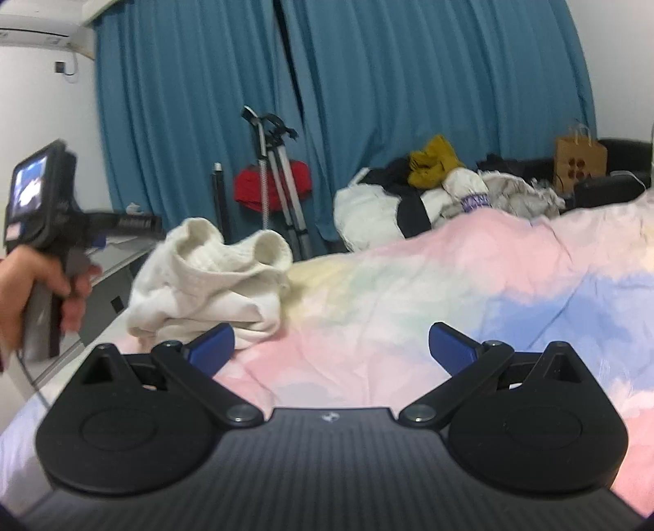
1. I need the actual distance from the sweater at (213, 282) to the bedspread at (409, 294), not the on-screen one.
26.4 cm.
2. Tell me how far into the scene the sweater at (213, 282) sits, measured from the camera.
36.3 cm.
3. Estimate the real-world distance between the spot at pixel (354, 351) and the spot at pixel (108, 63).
247.5 cm.
